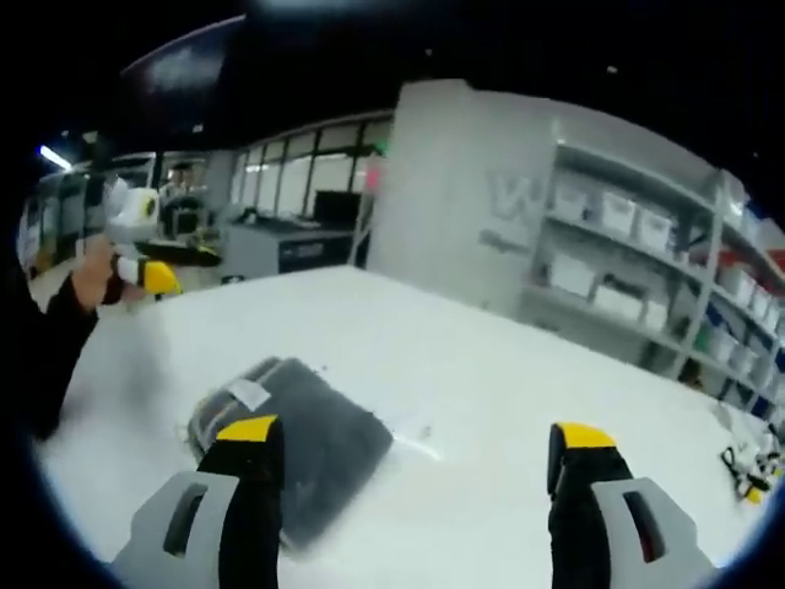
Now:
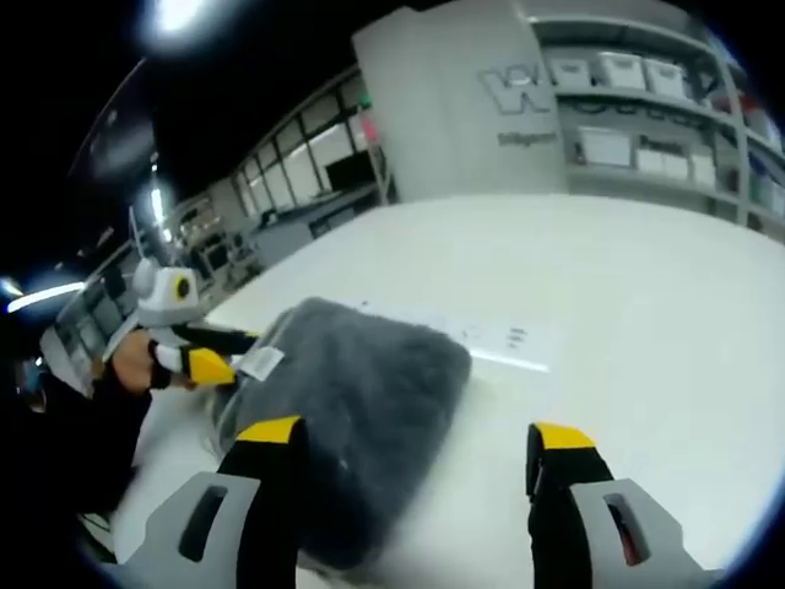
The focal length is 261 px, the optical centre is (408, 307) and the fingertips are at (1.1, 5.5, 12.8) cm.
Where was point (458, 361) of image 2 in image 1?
[384, 440]
